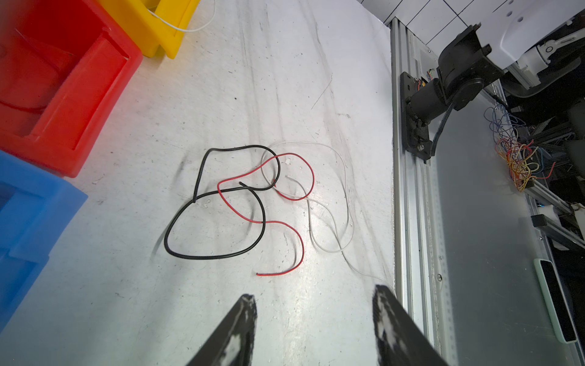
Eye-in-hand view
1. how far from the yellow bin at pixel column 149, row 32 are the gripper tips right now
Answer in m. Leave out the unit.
0.233
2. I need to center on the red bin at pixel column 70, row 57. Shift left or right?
left
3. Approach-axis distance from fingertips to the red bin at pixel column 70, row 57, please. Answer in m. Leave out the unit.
0.143
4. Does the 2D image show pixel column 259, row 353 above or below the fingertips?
below
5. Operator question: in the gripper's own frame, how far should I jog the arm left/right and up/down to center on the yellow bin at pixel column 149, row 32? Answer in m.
left 0.133, up 0.117
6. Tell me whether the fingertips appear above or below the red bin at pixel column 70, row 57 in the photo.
below
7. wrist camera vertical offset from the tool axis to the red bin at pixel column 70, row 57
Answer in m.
up 0.099
